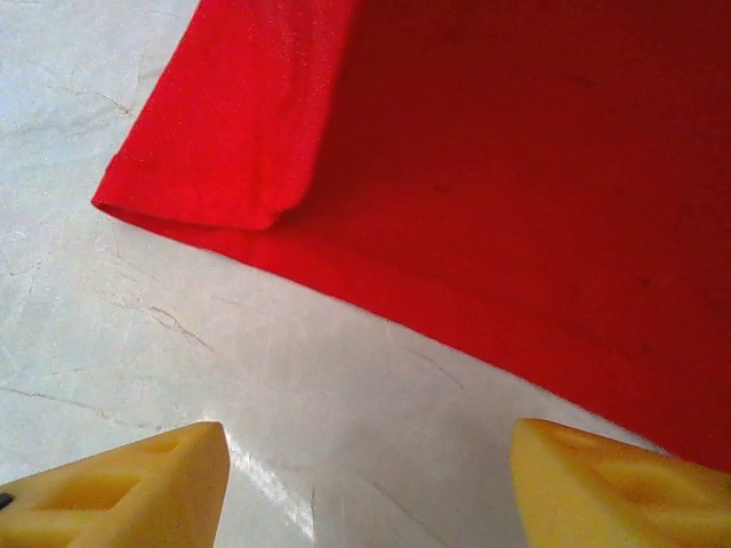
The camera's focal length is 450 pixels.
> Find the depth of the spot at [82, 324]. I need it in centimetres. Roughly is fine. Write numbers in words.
Seventeen centimetres
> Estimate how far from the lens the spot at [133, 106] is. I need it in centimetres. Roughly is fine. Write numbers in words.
Twenty centimetres
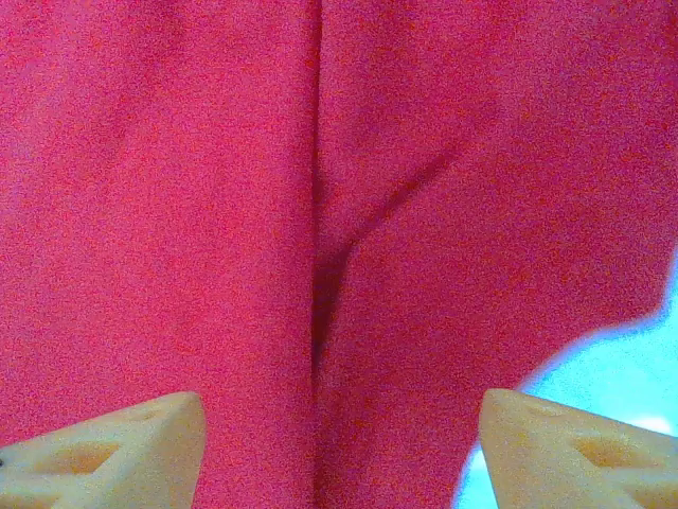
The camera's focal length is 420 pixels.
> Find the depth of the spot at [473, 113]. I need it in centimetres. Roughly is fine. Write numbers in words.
Twelve centimetres
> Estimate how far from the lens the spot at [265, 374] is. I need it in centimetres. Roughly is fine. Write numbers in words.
Fourteen centimetres
